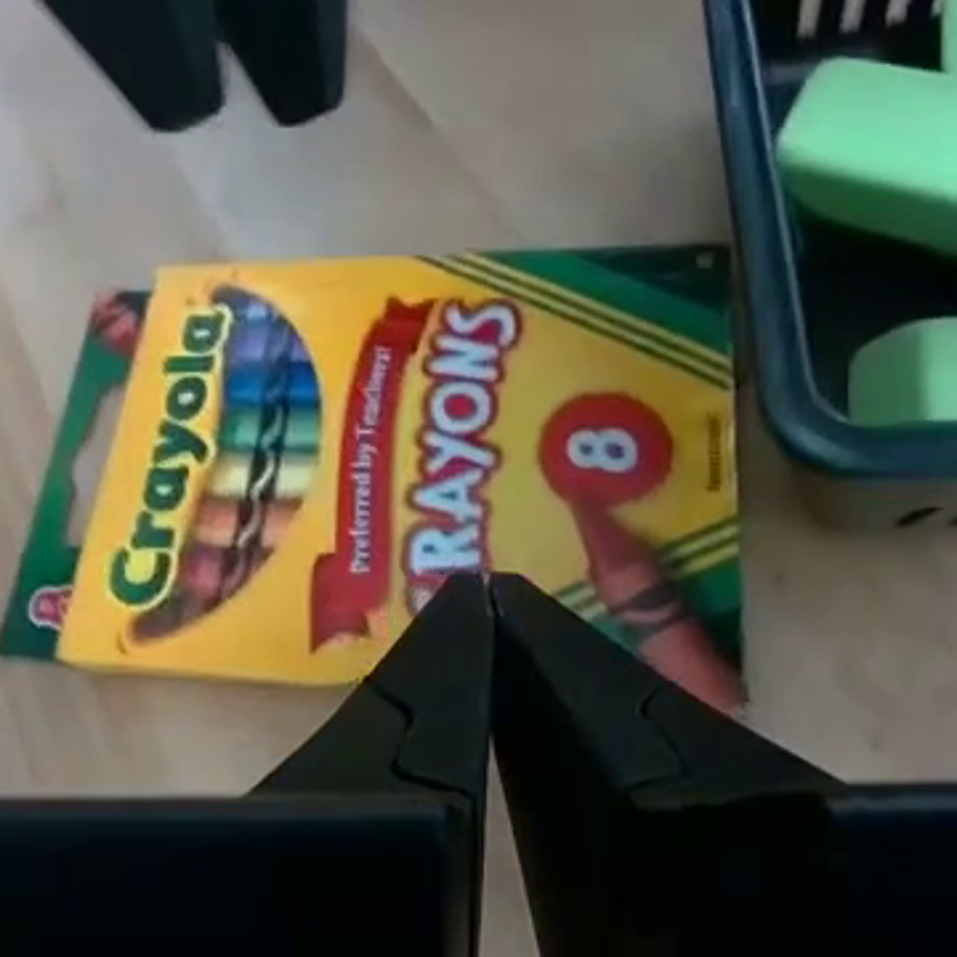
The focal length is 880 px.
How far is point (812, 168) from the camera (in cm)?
11.8
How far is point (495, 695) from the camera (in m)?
0.091
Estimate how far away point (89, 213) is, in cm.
18.1
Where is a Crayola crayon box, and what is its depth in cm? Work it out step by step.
Pixel: (397, 466)
Endpoints: (97, 478), (735, 478)
Size in the image = 735 - 97 = 638 px
Physical size ≈ 9.6 cm
Distance from the camera = focal length · physical size / size in the image = 880 · 9.6 / 638 = 13.2 cm
